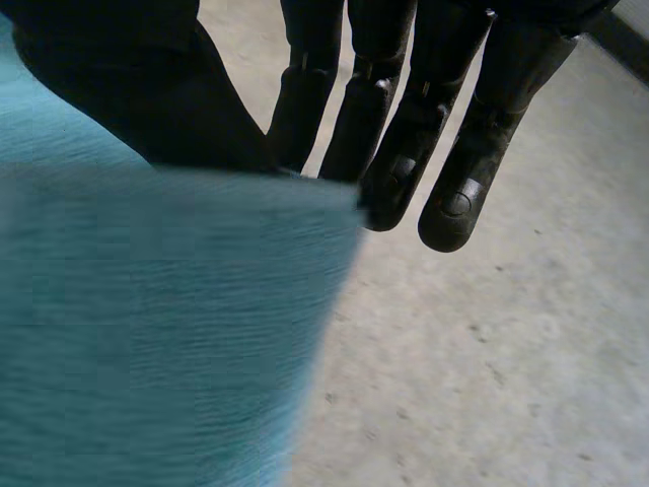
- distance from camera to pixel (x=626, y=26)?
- 1.179 m
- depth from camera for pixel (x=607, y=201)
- 0.866 m
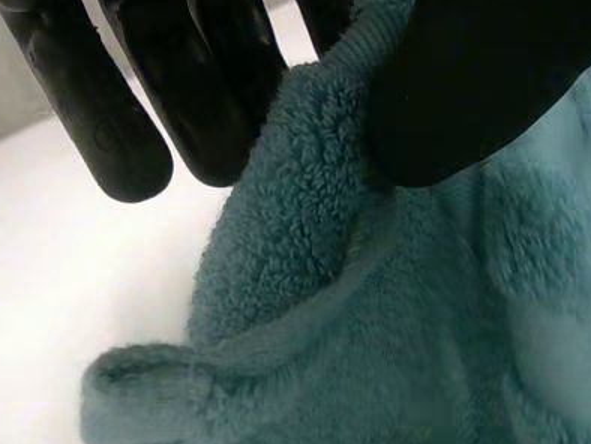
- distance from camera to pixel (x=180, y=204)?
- 0.346 m
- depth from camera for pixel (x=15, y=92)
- 0.596 m
